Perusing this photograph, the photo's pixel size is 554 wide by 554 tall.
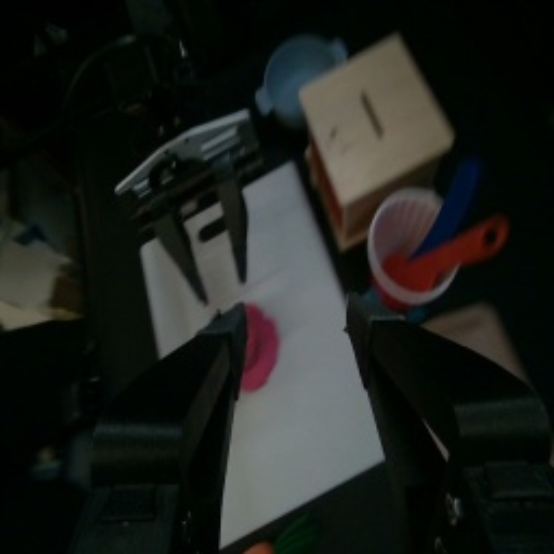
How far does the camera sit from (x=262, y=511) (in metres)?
0.420

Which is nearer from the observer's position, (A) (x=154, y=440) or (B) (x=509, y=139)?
(A) (x=154, y=440)

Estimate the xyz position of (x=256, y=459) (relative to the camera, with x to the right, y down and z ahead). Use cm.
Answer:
(-2.4, 17.6, 43.6)

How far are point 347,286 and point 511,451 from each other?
15.33 inches

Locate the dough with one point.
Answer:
(256, 347)

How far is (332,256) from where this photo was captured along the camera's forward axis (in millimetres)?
471

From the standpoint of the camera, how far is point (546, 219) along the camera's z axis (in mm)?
417

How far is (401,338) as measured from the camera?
0.330 ft

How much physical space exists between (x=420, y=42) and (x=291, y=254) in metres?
0.320

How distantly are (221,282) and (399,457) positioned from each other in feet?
1.370

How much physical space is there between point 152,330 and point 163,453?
18.76 inches

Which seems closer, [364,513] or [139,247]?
[364,513]

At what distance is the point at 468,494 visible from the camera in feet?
0.219

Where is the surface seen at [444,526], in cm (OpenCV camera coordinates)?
(3.8, 4.2, 7.6)

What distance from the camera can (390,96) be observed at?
0.396 meters

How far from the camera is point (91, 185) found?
2.014 ft

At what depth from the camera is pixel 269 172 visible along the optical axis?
525 millimetres

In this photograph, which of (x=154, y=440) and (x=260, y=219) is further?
(x=260, y=219)
